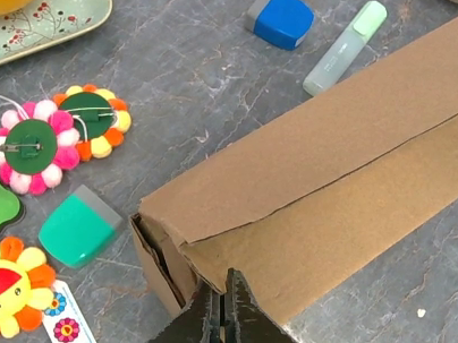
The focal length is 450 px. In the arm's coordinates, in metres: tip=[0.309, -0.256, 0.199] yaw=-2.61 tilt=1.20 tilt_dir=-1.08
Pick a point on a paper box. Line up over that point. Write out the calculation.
Paper box: pixel (280, 202)
Spot straight below the gripper: (202, 331)
Gap right in the picture ≈ 0.018 m
Gap up in the picture ≈ 0.024 m
Picture right, in the arm's axes = (cos(yaw), sin(yaw)) = (cos(-2.61), sin(-2.61)) = (-0.862, -0.507)
Picture up, in the arm's axes = (-sin(yaw), cos(yaw)) = (0.507, -0.862)
Move = gap right × picture right + gap up × picture up = 0.018 × (-0.862, -0.507) + 0.024 × (0.507, -0.862) = (-0.003, -0.030) m
New position = tip + move = (0.309, -0.256) + (-0.003, -0.030) = (0.306, -0.286) m
Length of the move = √((-0.003)² + (-0.030)²) = 0.030 m
Lined up already (within 0.02 m)? 0.030 ≥ 0.02, so no
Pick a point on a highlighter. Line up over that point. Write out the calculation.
Highlighter: pixel (325, 75)
Spot straight below the gripper: (202, 331)
Gap right in the picture ≈ 0.103 m
Gap up in the picture ≈ 0.216 m
Picture right, in the arm's axes = (cos(yaw), sin(yaw)) = (cos(-2.61), sin(-2.61)) = (-0.862, -0.507)
Picture up, in the arm's axes = (-sin(yaw), cos(yaw)) = (0.507, -0.862)
Move = gap right × picture right + gap up × picture up = 0.103 × (-0.862, -0.507) + 0.216 × (0.507, -0.862) = (0.021, -0.238) m
New position = tip + move = (0.309, -0.256) + (0.021, -0.238) = (0.330, -0.494) m
Length of the move = √(0.021² + (-0.238)²) = 0.239 m
Lined up already (within 0.02 m)? 0.239 ≥ 0.02, so no
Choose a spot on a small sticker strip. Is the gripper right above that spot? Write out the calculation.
Small sticker strip: pixel (66, 326)
Spot straight below the gripper: (202, 331)
Gap right in the picture ≈ -0.096 m
Gap up in the picture ≈ 0.002 m
Picture right, in the arm's axes = (cos(yaw), sin(yaw)) = (cos(-2.61), sin(-2.61)) = (-0.862, -0.507)
Picture up, in the arm's axes = (-sin(yaw), cos(yaw)) = (0.507, -0.862)
Move = gap right × picture right + gap up × picture up = -0.096 × (-0.862, -0.507) + 0.002 × (0.507, -0.862) = (0.084, 0.047) m
New position = tip + move = (0.309, -0.256) + (0.084, 0.047) = (0.393, -0.209) m
Length of the move = √(0.084² + 0.047²) = 0.096 m
Lined up (within 0.02 m)? 0.096 ≥ 0.02, so no
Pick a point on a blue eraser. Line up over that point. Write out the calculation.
Blue eraser: pixel (280, 18)
Spot straight below the gripper: (202, 331)
Gap right in the picture ≈ 0.063 m
Gap up in the picture ≈ 0.265 m
Picture right, in the arm's axes = (cos(yaw), sin(yaw)) = (cos(-2.61), sin(-2.61)) = (-0.862, -0.507)
Picture up, in the arm's axes = (-sin(yaw), cos(yaw)) = (0.507, -0.862)
Move = gap right × picture right + gap up × picture up = 0.063 × (-0.862, -0.507) + 0.265 × (0.507, -0.862) = (0.080, -0.260) m
New position = tip + move = (0.309, -0.256) + (0.080, -0.260) = (0.389, -0.516) m
Length of the move = √(0.080² + (-0.260)²) = 0.272 m
Lined up already (within 0.02 m)? 0.272 ≥ 0.02, so no
